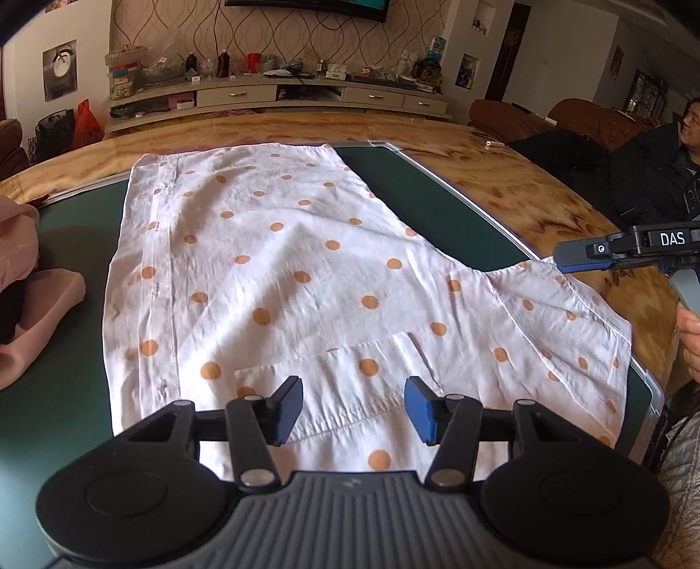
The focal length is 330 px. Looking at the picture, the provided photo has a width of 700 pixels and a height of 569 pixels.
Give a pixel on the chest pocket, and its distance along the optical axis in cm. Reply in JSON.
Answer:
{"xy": [333, 372], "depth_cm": 19.0}

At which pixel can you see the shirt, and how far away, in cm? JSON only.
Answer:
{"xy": [285, 263], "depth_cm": 24.5}

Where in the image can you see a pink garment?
(40, 307)

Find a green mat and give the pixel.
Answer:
[57,394]

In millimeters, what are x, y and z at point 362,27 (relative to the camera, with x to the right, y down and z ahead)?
(60, -2043, 1778)

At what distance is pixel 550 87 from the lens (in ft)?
9.481

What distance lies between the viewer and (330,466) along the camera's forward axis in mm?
152

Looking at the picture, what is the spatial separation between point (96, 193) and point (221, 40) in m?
1.940

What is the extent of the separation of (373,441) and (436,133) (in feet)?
2.637

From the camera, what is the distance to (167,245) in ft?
0.781

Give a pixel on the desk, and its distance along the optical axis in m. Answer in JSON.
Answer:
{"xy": [503, 175], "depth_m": 0.615}

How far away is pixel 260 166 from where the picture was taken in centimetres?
37.6

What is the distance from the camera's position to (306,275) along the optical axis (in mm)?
238

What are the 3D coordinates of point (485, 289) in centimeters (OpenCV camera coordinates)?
(11.6, -1.1, 27.2)

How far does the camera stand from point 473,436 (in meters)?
0.075

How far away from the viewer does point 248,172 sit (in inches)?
14.17

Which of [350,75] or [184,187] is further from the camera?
[350,75]

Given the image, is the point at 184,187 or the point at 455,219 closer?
the point at 184,187

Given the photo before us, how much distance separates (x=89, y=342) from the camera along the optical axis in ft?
0.565

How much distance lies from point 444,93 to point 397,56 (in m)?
0.617

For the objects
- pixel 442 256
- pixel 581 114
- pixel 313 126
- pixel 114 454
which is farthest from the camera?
pixel 581 114

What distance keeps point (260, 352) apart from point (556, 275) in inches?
12.20
